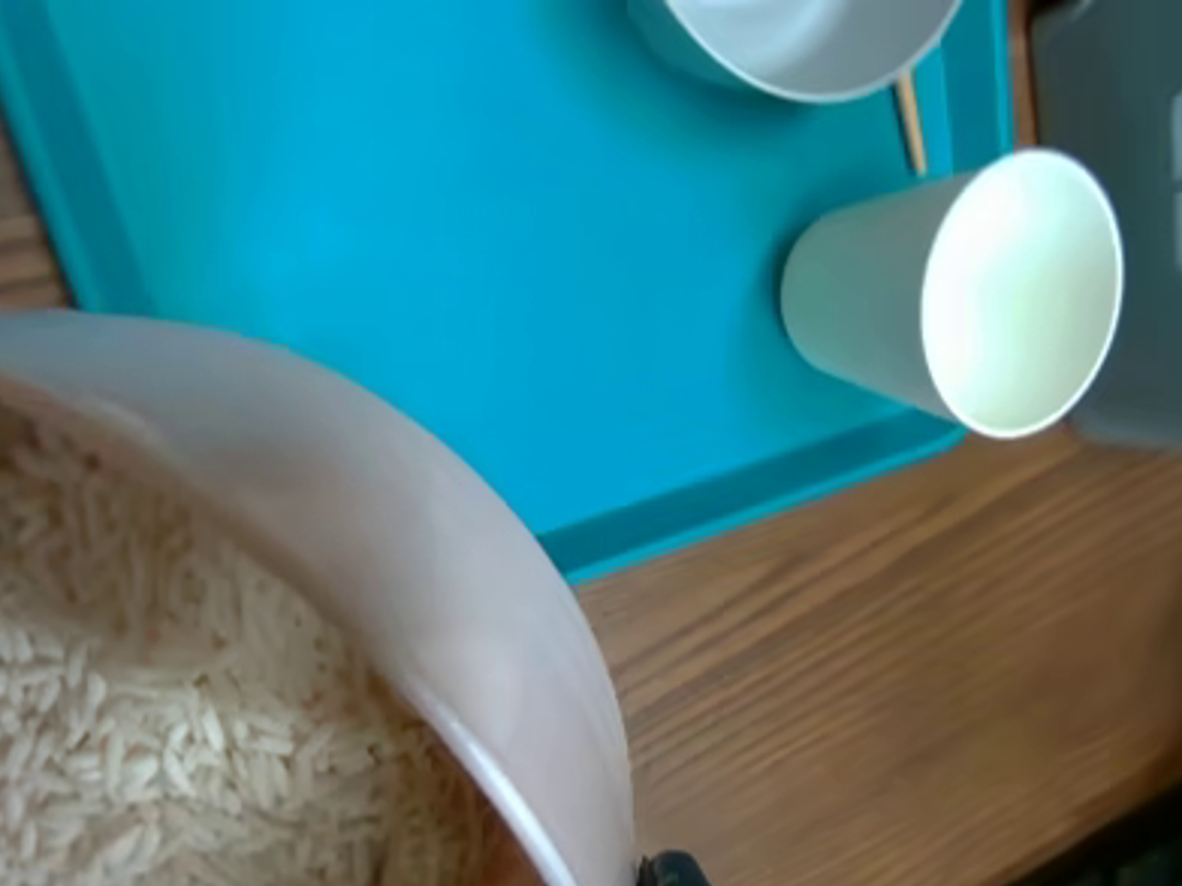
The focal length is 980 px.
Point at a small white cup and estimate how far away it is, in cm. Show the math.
Pixel: (1011, 296)
Edge pixels: (811, 362), (1121, 262)
Apparent size = sqrt((1121 - 811)^2 + (362 - 262)^2) = 326 px
Actual size: about 9.5 cm
Distance from the camera = focal length * actual size / apparent size = 980 * 9.5 / 326 = 28.6 cm
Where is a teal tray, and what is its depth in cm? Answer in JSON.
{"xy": [423, 185], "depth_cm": 27.9}
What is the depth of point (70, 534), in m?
0.097
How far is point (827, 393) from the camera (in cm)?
35.5
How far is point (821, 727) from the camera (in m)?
0.399
